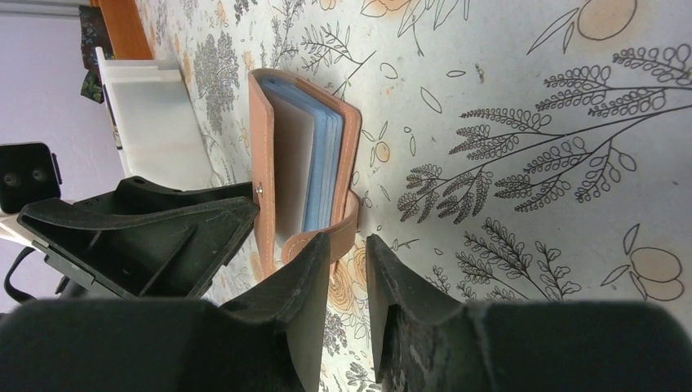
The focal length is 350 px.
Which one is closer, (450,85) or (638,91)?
(638,91)

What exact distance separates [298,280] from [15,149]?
23.7 cm

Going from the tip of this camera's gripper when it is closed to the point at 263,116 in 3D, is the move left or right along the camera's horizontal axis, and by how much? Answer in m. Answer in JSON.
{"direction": "left", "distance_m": 0.039}

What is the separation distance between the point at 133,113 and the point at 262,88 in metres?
0.256

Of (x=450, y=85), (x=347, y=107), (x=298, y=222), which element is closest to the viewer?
(x=450, y=85)

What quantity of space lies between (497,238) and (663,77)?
0.201 feet

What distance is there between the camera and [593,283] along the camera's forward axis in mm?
97

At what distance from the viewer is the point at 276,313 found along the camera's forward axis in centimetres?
6.7

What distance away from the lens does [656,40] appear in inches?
2.96

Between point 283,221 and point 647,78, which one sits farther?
point 283,221

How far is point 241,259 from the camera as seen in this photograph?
15.13 inches

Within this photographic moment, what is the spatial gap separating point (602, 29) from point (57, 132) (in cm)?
88.2

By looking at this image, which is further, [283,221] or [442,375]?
[283,221]

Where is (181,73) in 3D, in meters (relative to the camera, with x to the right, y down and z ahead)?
(-0.199, -0.149, 0.415)

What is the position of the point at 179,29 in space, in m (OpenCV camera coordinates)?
(-0.185, -0.185, 0.380)

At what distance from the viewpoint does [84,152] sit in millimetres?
705

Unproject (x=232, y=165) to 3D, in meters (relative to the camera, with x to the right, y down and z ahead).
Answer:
(-0.111, -0.033, 0.335)

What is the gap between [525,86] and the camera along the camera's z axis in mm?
99

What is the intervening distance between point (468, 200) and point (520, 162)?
2.4cm

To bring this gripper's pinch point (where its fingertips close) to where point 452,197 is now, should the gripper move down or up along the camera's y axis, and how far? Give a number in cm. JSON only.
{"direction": "up", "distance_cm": 1.9}

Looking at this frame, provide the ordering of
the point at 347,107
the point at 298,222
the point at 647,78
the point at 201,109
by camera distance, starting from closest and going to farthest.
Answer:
the point at 647,78
the point at 347,107
the point at 298,222
the point at 201,109

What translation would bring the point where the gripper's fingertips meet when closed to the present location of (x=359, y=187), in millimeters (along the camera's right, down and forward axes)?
(6, -25, 27)

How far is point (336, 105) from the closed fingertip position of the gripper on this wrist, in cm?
6.7

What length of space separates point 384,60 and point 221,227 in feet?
0.419

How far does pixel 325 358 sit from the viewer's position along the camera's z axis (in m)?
0.260

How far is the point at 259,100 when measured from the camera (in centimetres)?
16.5

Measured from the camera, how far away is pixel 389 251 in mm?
119
